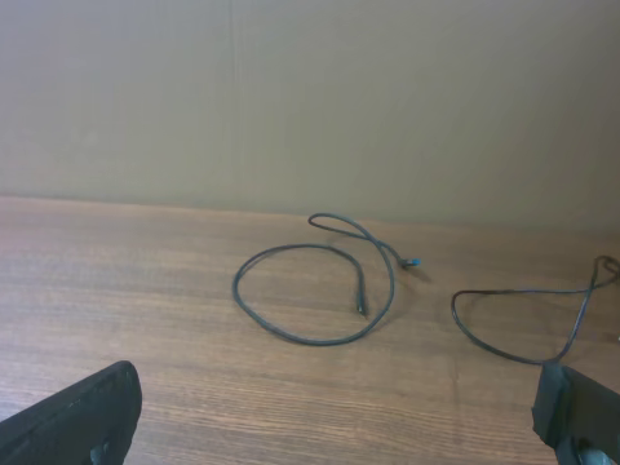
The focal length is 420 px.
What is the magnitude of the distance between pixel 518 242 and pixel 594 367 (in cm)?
24.1

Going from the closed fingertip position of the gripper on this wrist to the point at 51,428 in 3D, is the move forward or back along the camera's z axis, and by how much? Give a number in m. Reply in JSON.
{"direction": "back", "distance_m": 0.025}

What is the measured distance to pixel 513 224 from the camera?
0.611 metres

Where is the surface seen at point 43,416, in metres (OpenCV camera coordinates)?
(-0.042, 0.029, 0.070)

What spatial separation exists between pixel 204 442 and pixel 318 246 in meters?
0.301

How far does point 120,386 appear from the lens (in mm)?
90

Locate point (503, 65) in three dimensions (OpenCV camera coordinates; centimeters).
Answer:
(25.0, -21.6, 51.8)

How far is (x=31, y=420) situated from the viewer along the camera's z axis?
0.069 metres

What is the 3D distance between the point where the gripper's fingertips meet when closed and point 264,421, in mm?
242

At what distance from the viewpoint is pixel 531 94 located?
528 mm

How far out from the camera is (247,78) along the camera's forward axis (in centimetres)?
58.3

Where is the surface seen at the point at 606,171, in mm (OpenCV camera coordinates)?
(419, -87, 554)

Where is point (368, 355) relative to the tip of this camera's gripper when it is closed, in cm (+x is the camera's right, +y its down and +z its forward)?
(4.5, 7.4, 27.2)

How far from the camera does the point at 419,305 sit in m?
0.432

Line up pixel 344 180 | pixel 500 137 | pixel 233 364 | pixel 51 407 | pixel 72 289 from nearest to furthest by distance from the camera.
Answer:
pixel 51 407
pixel 233 364
pixel 72 289
pixel 500 137
pixel 344 180

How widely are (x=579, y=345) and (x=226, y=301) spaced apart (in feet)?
1.139

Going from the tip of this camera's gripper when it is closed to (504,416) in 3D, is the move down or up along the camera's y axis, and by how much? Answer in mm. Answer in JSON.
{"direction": "down", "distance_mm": 105}

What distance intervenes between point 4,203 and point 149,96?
0.980 ft

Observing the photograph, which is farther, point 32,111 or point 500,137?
point 32,111

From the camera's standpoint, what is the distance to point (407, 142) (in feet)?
1.921

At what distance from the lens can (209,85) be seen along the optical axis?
597 millimetres

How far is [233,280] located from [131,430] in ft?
1.270

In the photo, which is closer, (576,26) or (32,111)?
(576,26)

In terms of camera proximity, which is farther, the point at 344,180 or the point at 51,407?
the point at 344,180

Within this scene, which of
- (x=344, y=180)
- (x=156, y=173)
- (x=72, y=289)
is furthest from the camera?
(x=156, y=173)

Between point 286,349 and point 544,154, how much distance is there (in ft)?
1.469

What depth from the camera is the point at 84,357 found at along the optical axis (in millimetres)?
376
